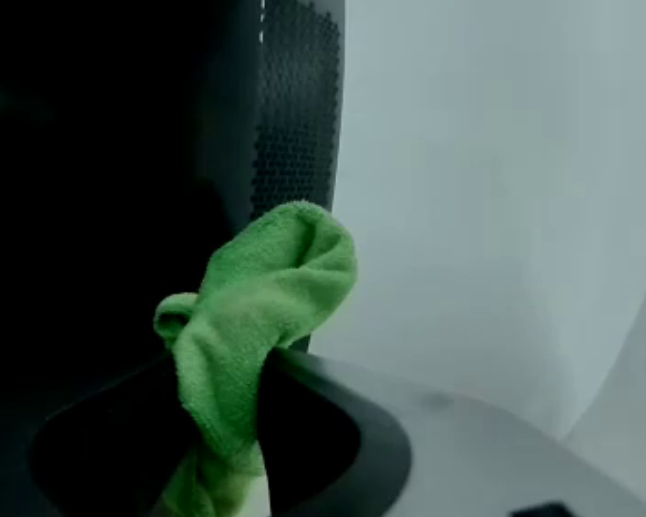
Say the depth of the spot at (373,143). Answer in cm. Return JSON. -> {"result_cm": 40.0}
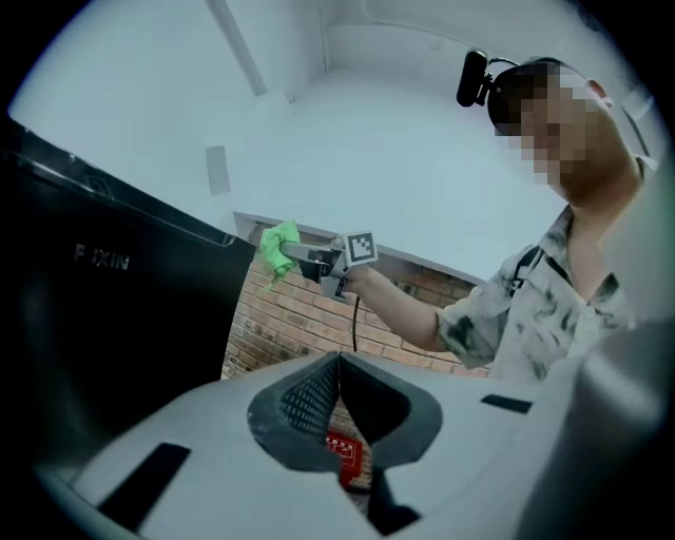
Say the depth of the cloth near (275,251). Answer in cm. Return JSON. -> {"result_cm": 30.7}
